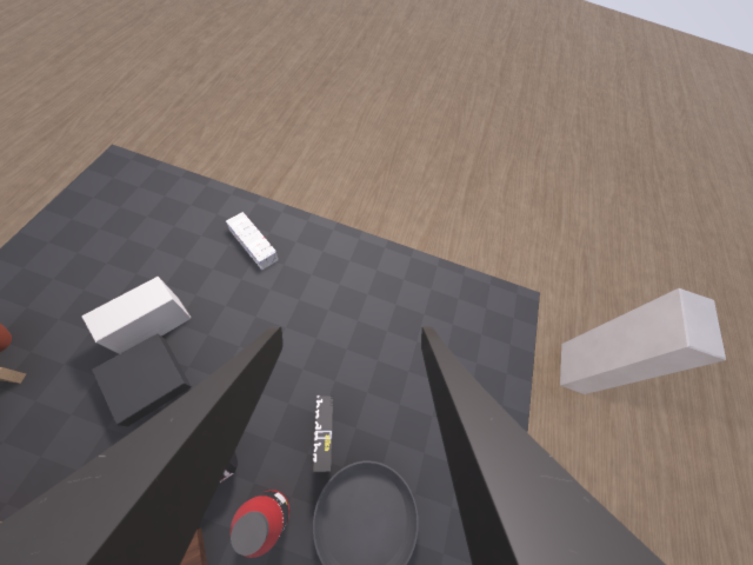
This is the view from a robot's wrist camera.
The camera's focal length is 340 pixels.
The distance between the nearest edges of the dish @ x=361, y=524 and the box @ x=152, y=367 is 21.6 cm.
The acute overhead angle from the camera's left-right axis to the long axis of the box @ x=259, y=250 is 49 degrees.
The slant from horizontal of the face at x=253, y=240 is 1 degree.
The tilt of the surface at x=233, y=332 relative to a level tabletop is 0 degrees.
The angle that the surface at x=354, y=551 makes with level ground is 0 degrees.
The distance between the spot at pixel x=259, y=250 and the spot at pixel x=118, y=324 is 20.3 cm.
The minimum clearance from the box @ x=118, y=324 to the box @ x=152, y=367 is 0.6 cm.
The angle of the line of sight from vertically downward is 28 degrees.
